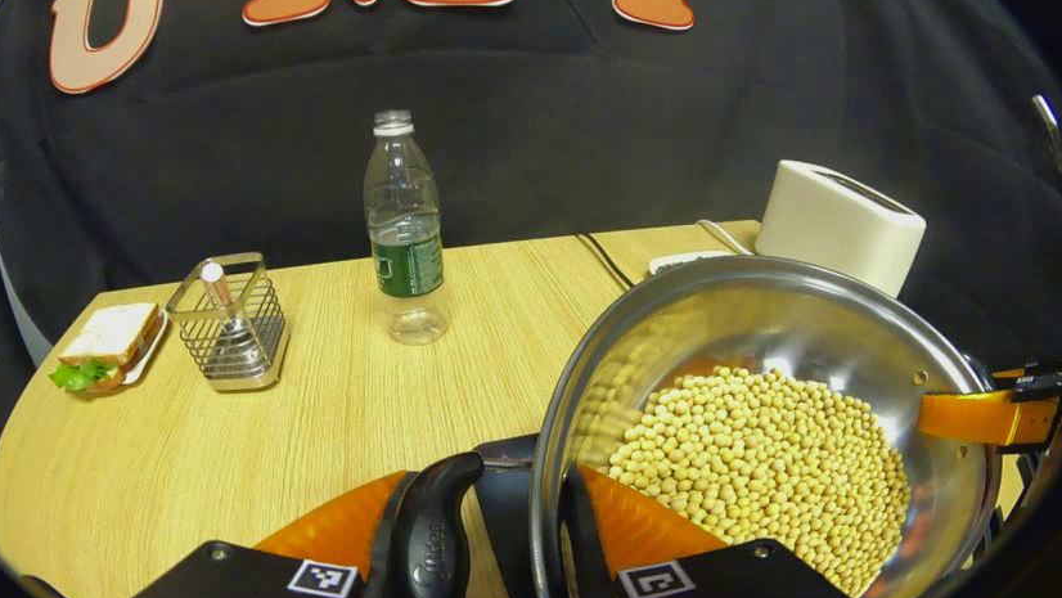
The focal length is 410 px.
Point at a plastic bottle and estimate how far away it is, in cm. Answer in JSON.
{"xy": [399, 184], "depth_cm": 31.3}
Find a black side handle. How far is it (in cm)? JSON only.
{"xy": [432, 547], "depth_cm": 8.7}
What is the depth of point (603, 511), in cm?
9.8
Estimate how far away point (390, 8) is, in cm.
41.3
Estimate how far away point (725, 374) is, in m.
0.213
